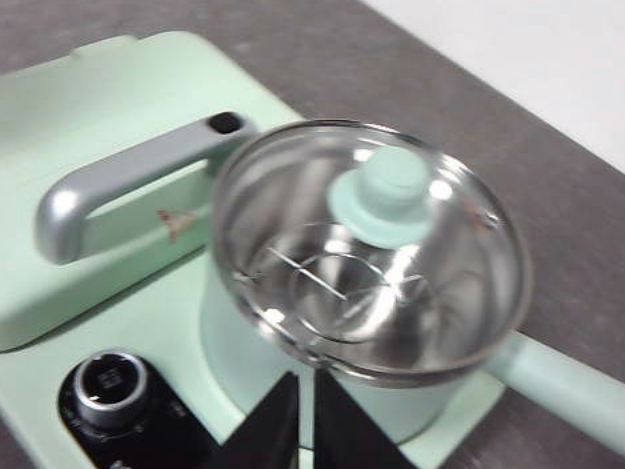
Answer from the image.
- Distance of point <263, 3> from the lens?
- 69.6 cm
- Which of these two is further from the camera: point <331, 436>, point <224, 116>?
- point <224, 116>
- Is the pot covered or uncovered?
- The pot is covered with a clear lid.
- For this image, determine the depth of the spot @ <368, 328>.
- 33.5 cm
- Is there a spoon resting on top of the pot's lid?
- No, there is no spoon on the lid.
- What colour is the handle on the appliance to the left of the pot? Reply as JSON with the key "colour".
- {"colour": "grey"}
